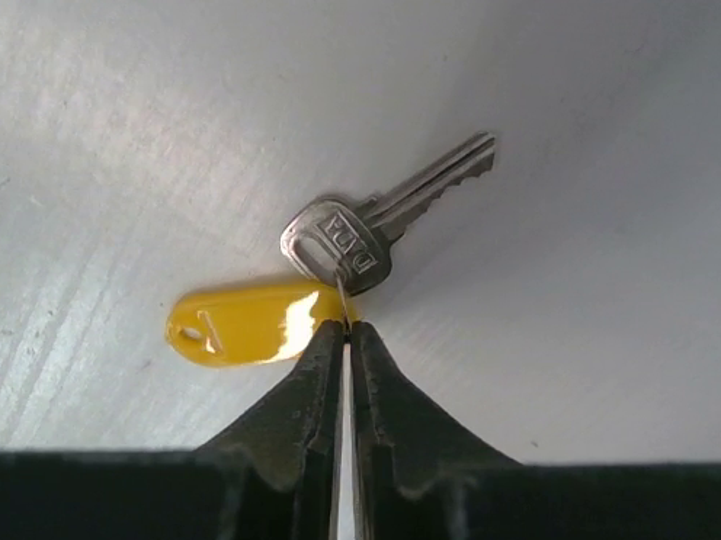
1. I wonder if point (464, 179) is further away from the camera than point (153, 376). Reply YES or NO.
NO
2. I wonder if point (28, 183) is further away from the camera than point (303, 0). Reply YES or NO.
YES
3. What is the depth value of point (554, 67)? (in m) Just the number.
0.123
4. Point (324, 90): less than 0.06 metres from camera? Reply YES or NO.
NO
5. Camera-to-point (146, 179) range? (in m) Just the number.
0.138
